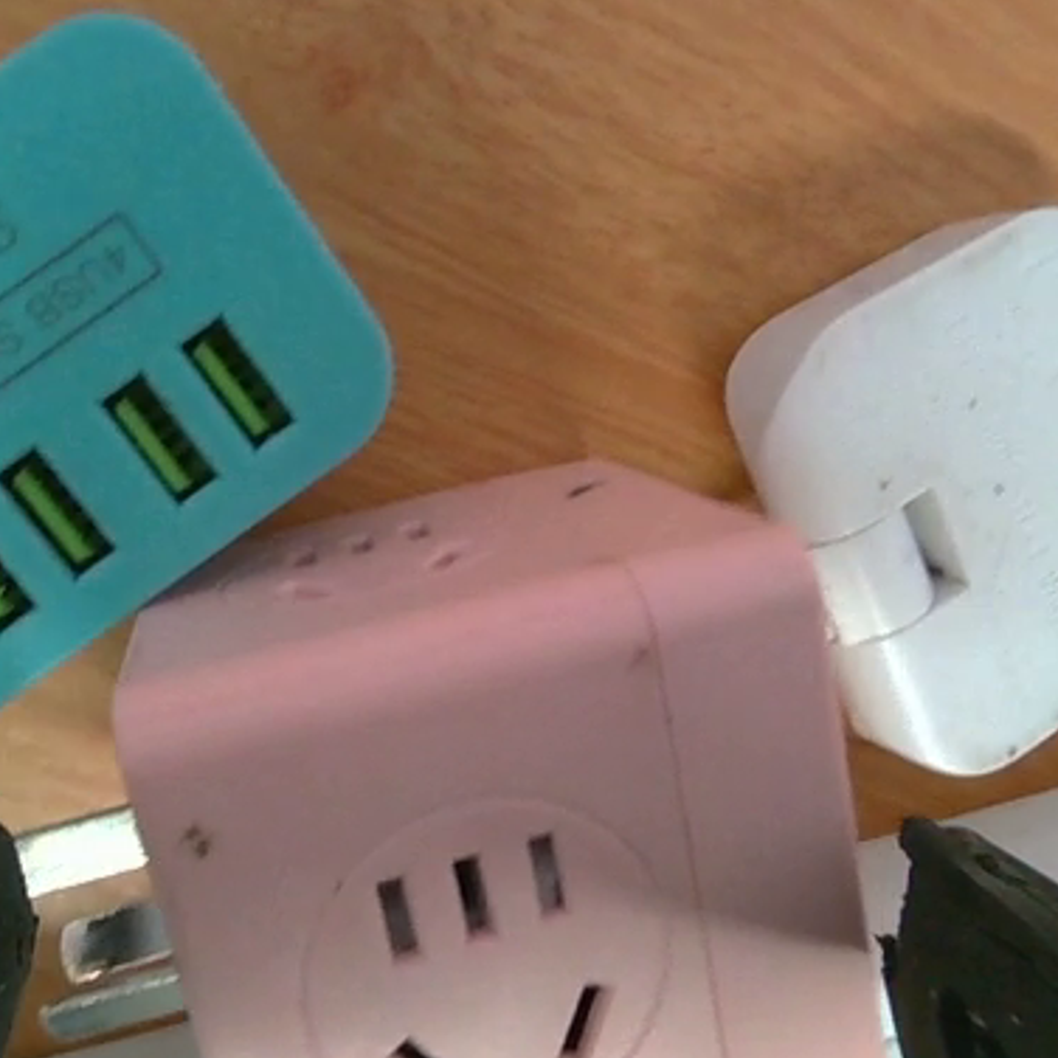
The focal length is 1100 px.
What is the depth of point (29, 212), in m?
0.102
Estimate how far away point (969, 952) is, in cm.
7.9
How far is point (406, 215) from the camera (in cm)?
13.9
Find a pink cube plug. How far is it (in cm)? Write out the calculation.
Location: (496, 814)
Endpoints: (161, 894), (851, 790)
Size in the image = √((851 − 161)² + (894 − 790)²) = 698 px
Actual size ≈ 5.7 cm
Distance from the camera = focal length × actual size ÷ size in the image = 1100 × 5.7 ÷ 698 = 9.0 cm
